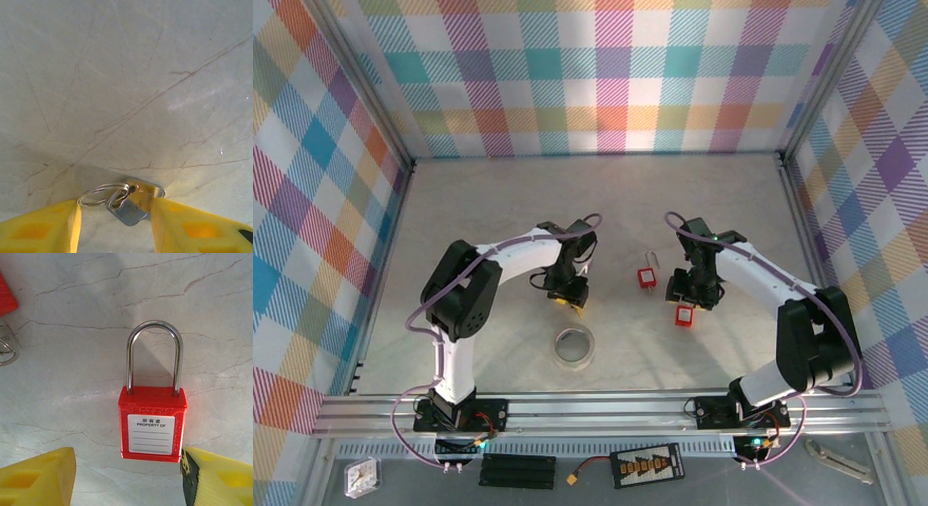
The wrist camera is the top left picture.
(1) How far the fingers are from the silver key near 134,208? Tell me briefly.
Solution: Measured from the fingertips, the silver key near 134,208 is 0.9 centimetres away.
